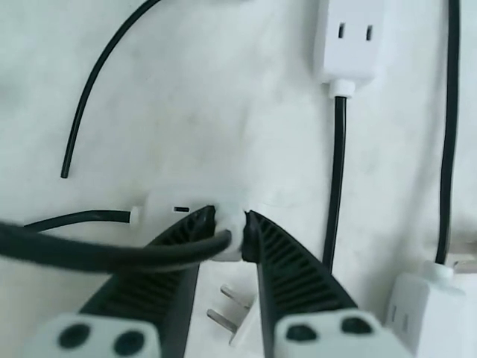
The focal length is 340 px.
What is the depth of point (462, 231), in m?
0.15
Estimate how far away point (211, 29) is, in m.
0.17
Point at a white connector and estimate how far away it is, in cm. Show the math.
Pixel: (348, 41)
Opposite edges: (315, 45), (380, 50)
Span in pixels = √((380 − 315)² + (50 − 45)²) = 65 px
Actual span ≈ 2.7 cm
Depth = focal length × actual span ÷ span in pixels = 340 × 2.7 ÷ 65 = 14.1 cm
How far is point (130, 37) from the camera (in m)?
0.17
